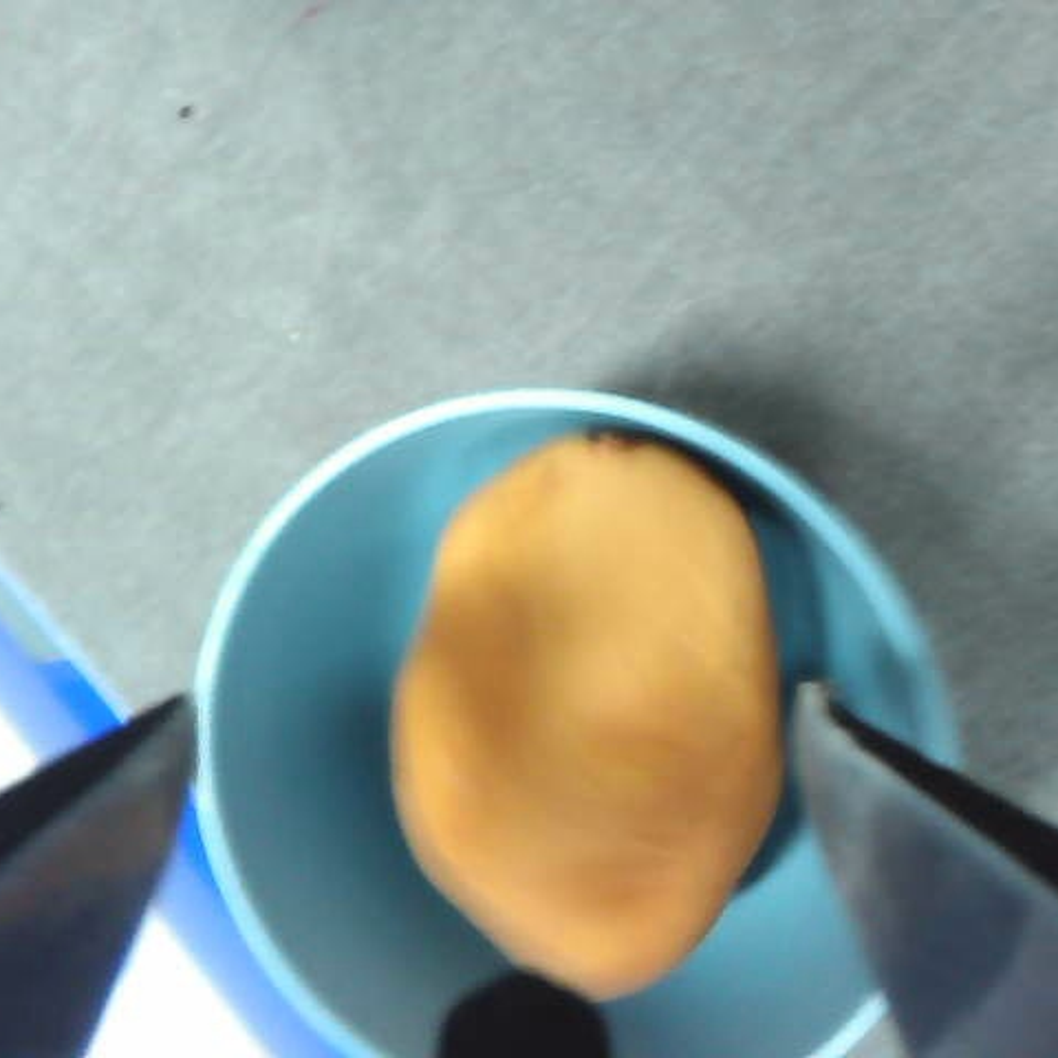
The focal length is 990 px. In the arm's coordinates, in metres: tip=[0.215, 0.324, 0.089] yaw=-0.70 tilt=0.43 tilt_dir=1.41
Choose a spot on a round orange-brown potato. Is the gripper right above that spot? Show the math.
Round orange-brown potato: pixel (589, 748)
Spot straight below the gripper: (544, 687)
Error right in the image ≈ 0.007 m
Error up in the image ≈ -0.008 m
Image right, in the arm's axes = (cos(yaw), sin(yaw)) = (cos(-0.70), sin(-0.70)) = (0.765, -0.644)
Image up, in the arm's axes = (-sin(yaw), cos(yaw)) = (0.644, 0.765)
Move = error right * image right + error up * image up = 0.007 * (0.765, -0.644) + (-0.008) * (0.644, 0.765) = (0.000, -0.011) m
Goal = tip + move = (0.215, 0.324) + (0.000, -0.011) = (0.215, 0.313) m
Distance to move = sqrt(0.000^2 + (-0.011)^2) = 0.011 m
Lined up (within 0.02 m)? 0.011 < 0.02, so yes
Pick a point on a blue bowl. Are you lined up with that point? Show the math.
Blue bowl: pixel (333, 904)
Spot straight below the gripper: (544, 687)
Error right in the image ≈ -0.043 m
Error up in the image ≈ -0.045 m
Image right, in the arm's axes = (cos(yaw), sin(yaw)) = (cos(-0.70), sin(-0.70)) = (0.765, -0.644)
Image up, in the arm's axes = (-sin(yaw), cos(yaw)) = (0.644, 0.765)
Move = error right * image right + error up * image up = -0.043 * (0.765, -0.644) + (-0.045) * (0.644, 0.765) = (-0.062, -0.007) m
Goal = tip + move = (0.215, 0.324) + (-0.062, -0.007) = (0.153, 0.317) m
Distance to move = sqrt((-0.062)^2 + (-0.007)^2) = 0.062 m
Lined up (within 0.02 m)? 0.062 >= 0.02, so no
